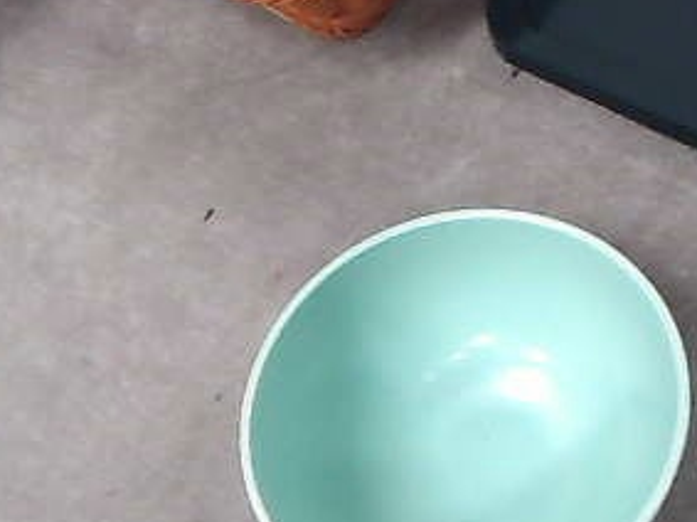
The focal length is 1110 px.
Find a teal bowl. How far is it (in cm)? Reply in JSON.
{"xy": [466, 414], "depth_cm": 35.0}
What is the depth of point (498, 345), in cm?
34.9
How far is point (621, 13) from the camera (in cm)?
38.5
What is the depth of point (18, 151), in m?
0.466
